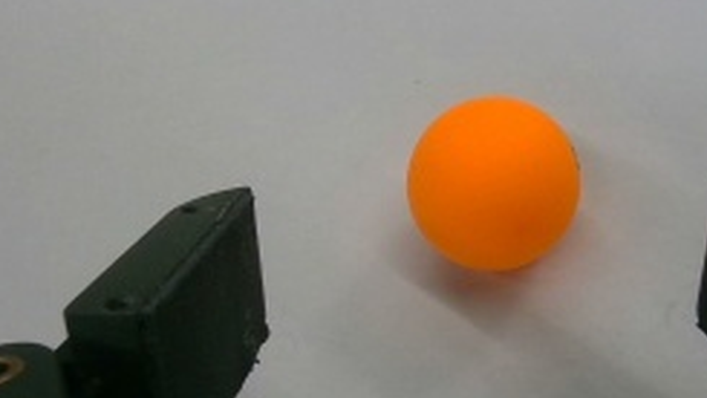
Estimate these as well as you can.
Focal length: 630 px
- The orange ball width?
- Roughly 3.8 cm.
